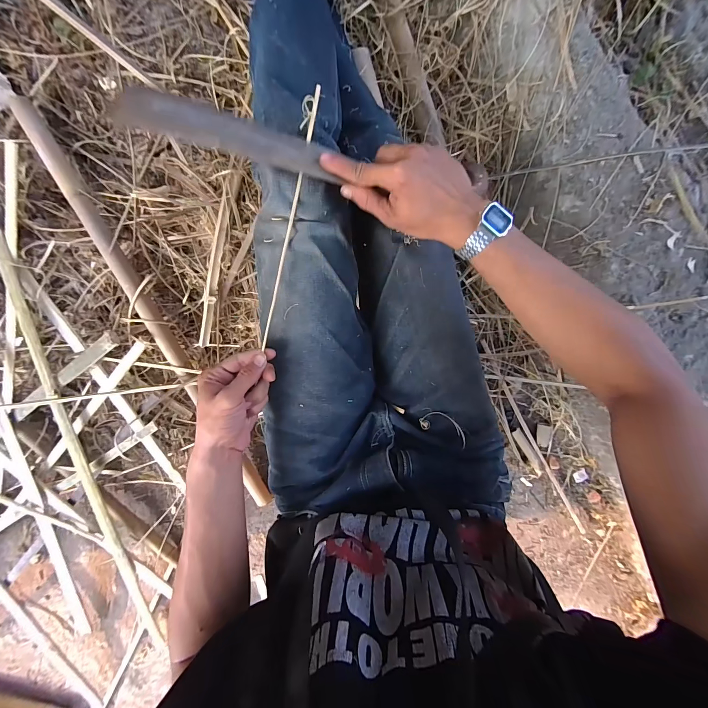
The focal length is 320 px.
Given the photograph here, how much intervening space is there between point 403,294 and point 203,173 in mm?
478

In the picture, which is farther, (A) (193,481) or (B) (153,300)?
(B) (153,300)

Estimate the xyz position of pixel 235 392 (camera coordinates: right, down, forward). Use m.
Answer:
(-0.133, 0.043, 0.361)

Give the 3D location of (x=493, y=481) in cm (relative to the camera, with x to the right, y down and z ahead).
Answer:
(18.5, 17.0, 42.9)

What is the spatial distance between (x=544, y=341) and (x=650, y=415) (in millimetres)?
114

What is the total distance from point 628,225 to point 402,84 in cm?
49.9

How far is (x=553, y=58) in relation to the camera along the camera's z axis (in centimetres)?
55.9

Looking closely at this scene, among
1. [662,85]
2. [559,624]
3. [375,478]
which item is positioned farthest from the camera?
[662,85]

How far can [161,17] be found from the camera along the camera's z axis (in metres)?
0.557

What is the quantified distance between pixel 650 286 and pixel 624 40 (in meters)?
0.631

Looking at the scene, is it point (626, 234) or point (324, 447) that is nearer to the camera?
point (324, 447)

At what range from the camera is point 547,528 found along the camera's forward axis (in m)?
0.873

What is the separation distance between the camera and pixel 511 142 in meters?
0.602

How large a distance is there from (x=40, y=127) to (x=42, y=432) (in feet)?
2.055

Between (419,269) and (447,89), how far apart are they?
0.428m

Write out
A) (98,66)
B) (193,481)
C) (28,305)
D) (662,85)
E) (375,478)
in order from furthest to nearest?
1. (662,85)
2. (28,305)
3. (98,66)
4. (375,478)
5. (193,481)

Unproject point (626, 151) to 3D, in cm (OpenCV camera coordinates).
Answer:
(50.3, -37.3, 59.5)

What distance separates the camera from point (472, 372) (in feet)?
1.481

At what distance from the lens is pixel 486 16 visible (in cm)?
54.5

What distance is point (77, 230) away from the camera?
0.646 m

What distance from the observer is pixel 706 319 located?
0.644 meters

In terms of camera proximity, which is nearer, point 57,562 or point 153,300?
point 153,300

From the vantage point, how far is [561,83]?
56.4 centimetres
